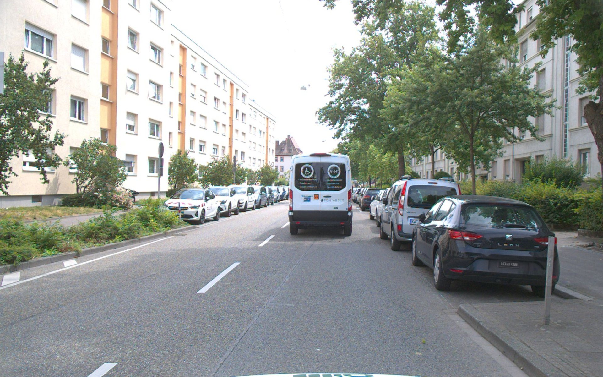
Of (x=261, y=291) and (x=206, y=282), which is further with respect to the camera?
(x=206, y=282)

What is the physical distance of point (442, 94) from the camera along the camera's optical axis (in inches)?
935

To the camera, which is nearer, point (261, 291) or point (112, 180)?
point (261, 291)

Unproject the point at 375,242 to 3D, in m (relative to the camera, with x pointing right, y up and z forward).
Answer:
(1.95, -1.53, 14.35)

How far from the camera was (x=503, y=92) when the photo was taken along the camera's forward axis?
23586 mm

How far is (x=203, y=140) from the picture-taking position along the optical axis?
57.9 m

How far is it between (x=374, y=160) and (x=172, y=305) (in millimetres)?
69484

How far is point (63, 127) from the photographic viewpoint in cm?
2744

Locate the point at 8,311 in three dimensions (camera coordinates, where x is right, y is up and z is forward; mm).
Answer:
(-3617, -1463, 6162)

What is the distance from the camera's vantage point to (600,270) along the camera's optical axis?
362 inches

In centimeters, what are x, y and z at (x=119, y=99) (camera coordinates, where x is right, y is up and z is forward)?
(-1231, 542, 3346)

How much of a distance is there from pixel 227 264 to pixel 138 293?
9.31 ft

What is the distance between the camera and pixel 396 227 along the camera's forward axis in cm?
1258

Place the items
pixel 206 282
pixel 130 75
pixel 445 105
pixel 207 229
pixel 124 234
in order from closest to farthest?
pixel 206 282
pixel 124 234
pixel 207 229
pixel 445 105
pixel 130 75

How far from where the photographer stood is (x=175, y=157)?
45.4 meters

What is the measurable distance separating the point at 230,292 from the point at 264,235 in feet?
28.0

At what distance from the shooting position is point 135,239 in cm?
1435

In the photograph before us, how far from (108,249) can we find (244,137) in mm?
65566

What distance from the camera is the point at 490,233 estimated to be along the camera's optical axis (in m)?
7.22

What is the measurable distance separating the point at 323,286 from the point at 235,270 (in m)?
2.06

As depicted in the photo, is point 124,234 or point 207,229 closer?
point 124,234

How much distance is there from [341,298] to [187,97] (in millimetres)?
48713

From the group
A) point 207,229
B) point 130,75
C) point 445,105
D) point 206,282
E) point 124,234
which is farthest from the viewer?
point 130,75
